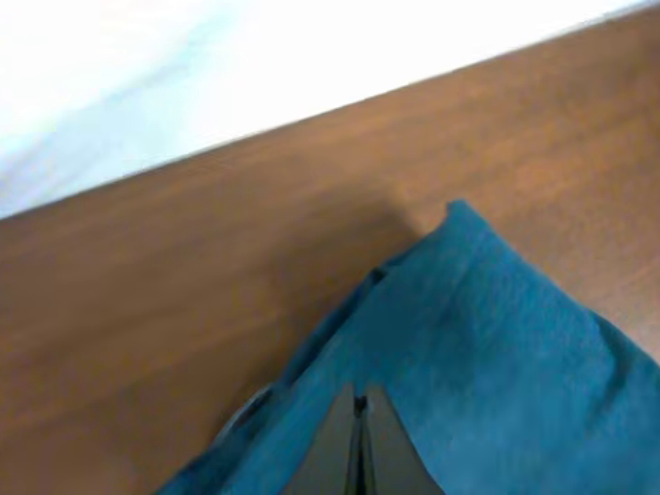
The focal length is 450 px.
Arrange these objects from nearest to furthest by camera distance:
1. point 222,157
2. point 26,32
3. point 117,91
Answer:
1. point 26,32
2. point 117,91
3. point 222,157

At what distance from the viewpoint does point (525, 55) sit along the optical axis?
42.2 centimetres

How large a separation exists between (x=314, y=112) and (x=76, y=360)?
0.26 m

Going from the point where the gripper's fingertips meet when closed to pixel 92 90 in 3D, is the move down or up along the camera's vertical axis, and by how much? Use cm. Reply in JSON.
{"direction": "up", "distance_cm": 12.6}

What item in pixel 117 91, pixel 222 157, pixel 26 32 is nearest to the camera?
pixel 26 32

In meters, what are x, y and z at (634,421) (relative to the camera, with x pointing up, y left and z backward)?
(-0.127, -0.222, -0.306)

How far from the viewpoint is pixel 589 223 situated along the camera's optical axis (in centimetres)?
37.0

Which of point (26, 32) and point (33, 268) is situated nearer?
point (26, 32)

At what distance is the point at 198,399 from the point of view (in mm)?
312

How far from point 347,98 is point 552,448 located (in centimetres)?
31.5

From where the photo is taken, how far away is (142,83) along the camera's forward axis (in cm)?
28.0

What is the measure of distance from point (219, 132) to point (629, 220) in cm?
35.7

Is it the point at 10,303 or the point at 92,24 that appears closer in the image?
the point at 92,24

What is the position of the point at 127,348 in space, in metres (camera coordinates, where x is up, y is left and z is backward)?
(-0.070, 0.140, -0.320)

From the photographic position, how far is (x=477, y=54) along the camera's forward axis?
0.40 metres

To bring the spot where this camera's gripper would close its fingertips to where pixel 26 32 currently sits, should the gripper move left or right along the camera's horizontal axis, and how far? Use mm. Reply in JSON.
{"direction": "left", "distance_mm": 150}

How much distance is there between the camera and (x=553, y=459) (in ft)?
0.97

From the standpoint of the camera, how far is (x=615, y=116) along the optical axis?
0.41 m

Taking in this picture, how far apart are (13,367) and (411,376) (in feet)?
0.88

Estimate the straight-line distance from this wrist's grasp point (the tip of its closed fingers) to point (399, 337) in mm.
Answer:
228

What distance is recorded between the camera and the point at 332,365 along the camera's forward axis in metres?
0.31

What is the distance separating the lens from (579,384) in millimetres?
312

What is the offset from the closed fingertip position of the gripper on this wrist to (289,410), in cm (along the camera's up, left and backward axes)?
(-7.3, 3.3, -20.0)

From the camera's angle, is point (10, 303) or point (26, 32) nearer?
point (26, 32)

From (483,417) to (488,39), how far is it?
0.32 metres

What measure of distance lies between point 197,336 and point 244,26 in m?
0.21

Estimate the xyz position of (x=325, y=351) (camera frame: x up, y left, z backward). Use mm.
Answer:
(-73, 3, -315)
